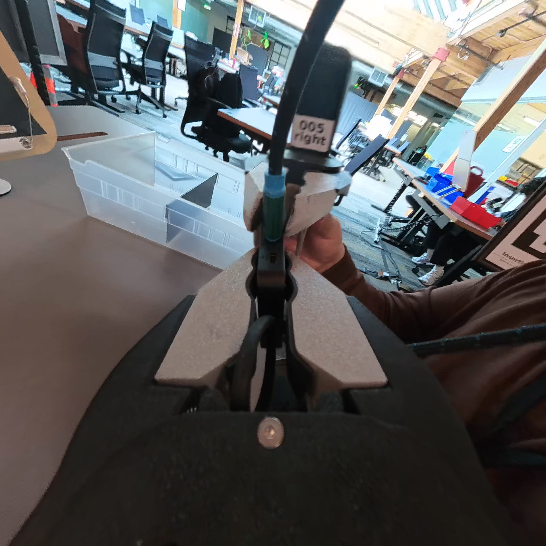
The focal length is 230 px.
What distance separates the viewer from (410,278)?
2.422m

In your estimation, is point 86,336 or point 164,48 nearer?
point 86,336

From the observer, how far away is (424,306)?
390 millimetres

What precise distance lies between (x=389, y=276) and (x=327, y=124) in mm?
2289

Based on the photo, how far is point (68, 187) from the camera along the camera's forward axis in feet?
1.320

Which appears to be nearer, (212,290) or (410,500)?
(410,500)

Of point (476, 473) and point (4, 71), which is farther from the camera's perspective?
point (4, 71)

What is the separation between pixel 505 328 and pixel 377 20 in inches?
292.23

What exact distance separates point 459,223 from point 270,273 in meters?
2.048

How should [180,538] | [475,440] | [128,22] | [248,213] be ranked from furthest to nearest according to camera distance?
[128,22] → [475,440] → [248,213] → [180,538]

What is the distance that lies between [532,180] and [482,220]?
1.308 m

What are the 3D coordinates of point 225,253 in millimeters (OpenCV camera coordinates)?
(-75, -31, 366)

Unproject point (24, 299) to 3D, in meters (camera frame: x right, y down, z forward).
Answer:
(-0.268, 0.029, 0.247)

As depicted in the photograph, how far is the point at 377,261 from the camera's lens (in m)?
2.437

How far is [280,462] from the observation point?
45 mm

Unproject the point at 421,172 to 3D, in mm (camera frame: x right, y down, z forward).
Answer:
(2109, -1420, 3245)

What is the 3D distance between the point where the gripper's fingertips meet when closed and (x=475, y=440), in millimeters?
301

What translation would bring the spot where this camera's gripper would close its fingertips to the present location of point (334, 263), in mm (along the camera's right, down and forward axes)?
(71, 3, 112)

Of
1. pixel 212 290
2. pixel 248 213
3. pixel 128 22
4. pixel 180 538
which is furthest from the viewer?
pixel 128 22

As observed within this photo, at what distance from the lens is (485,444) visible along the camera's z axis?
236 mm

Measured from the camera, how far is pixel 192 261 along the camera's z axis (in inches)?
14.97

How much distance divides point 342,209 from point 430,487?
3533 millimetres

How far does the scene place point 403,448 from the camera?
4.7 cm

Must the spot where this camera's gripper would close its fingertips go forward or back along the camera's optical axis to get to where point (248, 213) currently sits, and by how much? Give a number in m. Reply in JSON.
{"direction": "back", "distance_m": 0.020}

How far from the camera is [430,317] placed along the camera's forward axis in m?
0.380

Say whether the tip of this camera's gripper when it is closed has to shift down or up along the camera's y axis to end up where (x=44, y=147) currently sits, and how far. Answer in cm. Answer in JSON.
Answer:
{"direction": "up", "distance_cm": 16.7}

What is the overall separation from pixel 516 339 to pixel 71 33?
123.71 inches
